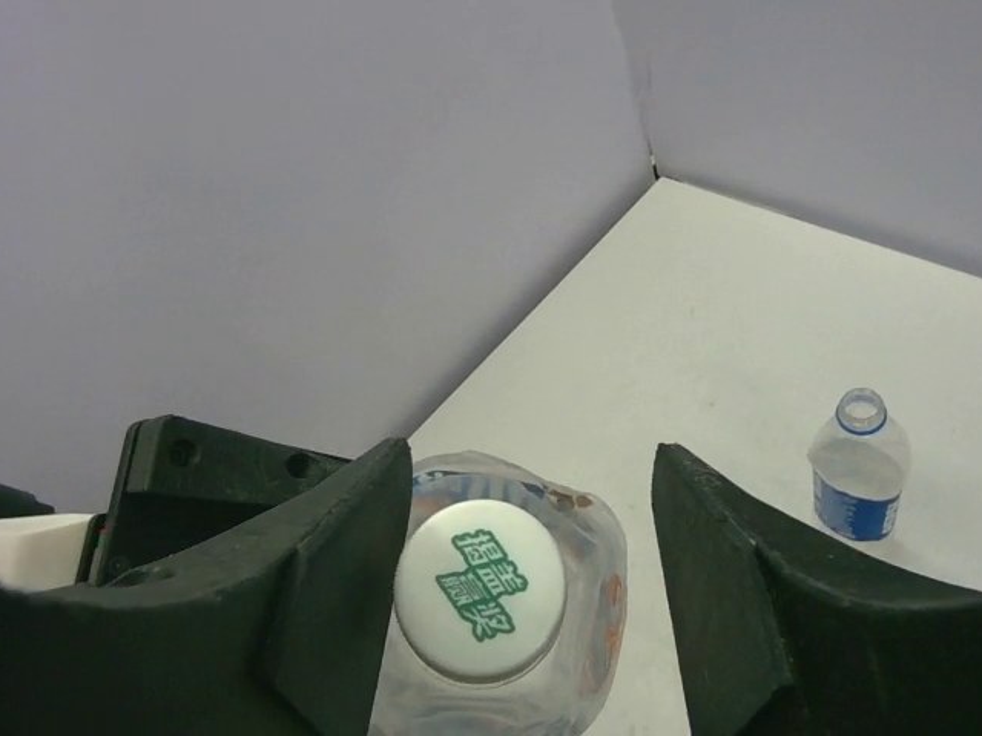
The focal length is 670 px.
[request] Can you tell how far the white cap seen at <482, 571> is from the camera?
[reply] 11.6 centimetres
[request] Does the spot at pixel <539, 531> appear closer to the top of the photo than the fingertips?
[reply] No
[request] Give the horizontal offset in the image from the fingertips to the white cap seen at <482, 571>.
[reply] Left by 0.8 centimetres
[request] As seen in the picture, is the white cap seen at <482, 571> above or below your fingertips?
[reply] Below
